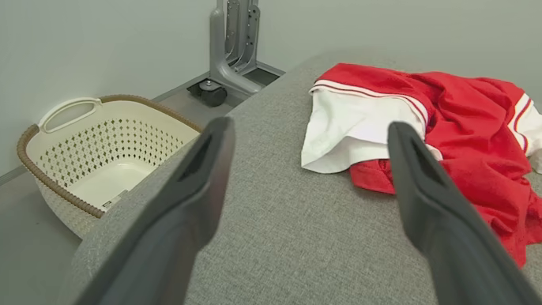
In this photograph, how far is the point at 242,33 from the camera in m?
0.991

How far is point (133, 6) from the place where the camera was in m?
0.688

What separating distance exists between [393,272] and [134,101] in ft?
1.977

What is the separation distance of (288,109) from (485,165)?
20.5 centimetres

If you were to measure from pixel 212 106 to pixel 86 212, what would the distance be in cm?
50.3

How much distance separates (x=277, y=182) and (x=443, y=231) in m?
0.246

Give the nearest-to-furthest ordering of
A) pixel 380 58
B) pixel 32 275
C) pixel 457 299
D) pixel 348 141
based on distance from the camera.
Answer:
pixel 457 299, pixel 348 141, pixel 380 58, pixel 32 275

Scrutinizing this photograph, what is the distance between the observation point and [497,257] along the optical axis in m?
0.064

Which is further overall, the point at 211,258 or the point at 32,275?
the point at 32,275

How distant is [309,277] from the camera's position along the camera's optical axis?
0.839ft

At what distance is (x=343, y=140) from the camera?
0.309 m

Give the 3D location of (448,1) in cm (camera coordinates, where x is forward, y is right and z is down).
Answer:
(71.3, 35.2, -30.0)

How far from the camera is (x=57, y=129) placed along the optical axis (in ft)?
2.175

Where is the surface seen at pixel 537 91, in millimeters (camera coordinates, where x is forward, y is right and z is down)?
(709, 527, -119)

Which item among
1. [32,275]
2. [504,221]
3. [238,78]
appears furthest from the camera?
[238,78]

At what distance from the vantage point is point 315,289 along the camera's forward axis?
0.250 m

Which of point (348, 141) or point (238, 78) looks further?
point (238, 78)

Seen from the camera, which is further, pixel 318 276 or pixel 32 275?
pixel 32 275

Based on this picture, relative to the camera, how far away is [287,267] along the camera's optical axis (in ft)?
0.853

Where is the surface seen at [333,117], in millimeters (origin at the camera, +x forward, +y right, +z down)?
(329, 55, -30)

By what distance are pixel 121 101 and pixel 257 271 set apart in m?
0.566

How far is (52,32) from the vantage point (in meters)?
0.587

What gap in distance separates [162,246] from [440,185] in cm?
5.5
